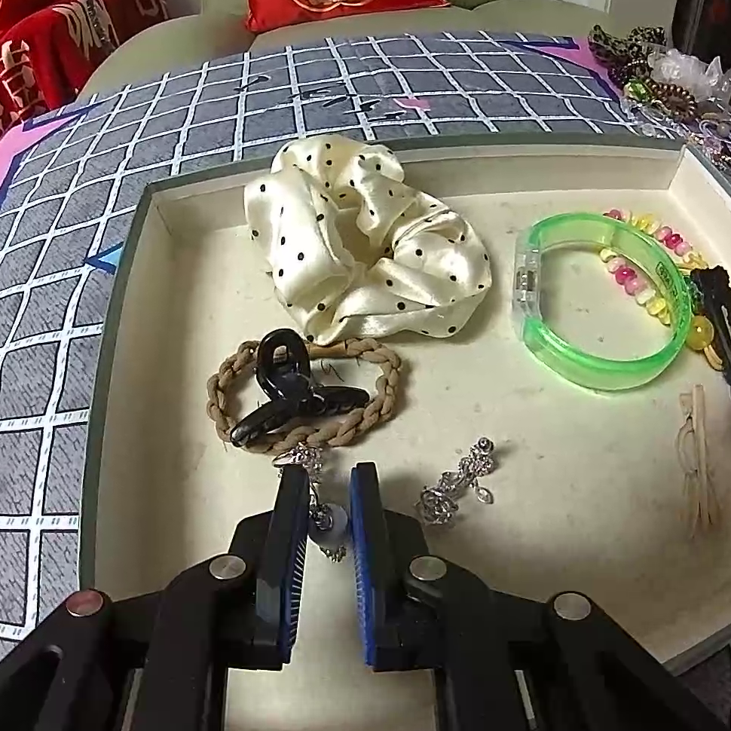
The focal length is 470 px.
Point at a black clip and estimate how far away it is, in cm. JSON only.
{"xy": [287, 378], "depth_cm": 14.1}
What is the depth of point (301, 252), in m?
0.139
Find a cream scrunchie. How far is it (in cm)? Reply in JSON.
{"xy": [366, 256], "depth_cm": 15.8}
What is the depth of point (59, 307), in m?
0.200
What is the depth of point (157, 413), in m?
0.154
